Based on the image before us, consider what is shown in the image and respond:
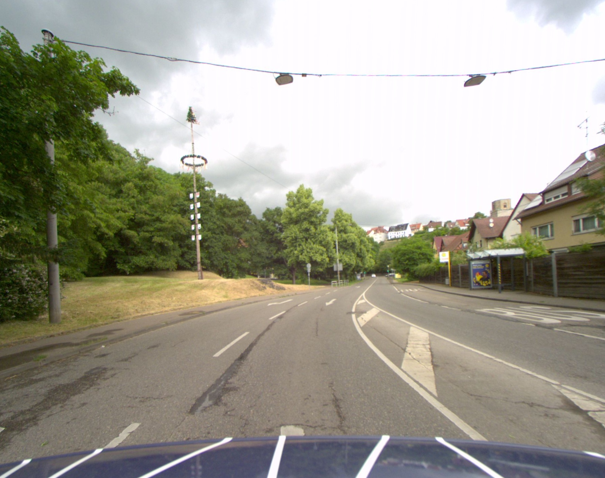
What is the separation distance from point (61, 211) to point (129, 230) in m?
32.7

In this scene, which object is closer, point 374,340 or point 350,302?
point 374,340

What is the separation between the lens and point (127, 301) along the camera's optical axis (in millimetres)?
15284

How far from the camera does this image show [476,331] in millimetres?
8979

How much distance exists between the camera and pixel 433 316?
1239 cm

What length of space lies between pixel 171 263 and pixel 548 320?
36.4m

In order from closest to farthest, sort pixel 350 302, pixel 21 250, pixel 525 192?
pixel 21 250 → pixel 350 302 → pixel 525 192

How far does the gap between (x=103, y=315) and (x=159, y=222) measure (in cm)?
2782

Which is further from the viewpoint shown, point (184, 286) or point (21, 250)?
point (184, 286)

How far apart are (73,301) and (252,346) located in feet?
42.4

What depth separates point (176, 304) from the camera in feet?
53.7

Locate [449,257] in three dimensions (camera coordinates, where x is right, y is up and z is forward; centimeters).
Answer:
(1404, -191, 3054)

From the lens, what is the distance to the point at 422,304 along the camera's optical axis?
17218 millimetres

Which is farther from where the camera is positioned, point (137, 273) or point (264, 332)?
point (137, 273)

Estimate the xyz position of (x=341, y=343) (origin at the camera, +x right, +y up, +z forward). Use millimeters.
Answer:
(971, -2679, 7608)

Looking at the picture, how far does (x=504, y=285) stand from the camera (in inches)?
838

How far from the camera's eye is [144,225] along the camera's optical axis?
40575 mm

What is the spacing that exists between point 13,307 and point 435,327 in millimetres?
13785

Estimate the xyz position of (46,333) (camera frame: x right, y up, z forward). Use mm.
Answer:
(-7851, -2860, 8516)

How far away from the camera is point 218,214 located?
2362 inches

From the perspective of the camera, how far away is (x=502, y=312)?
498 inches

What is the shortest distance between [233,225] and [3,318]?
168 ft

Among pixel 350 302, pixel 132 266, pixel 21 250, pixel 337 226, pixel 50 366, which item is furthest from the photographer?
pixel 337 226
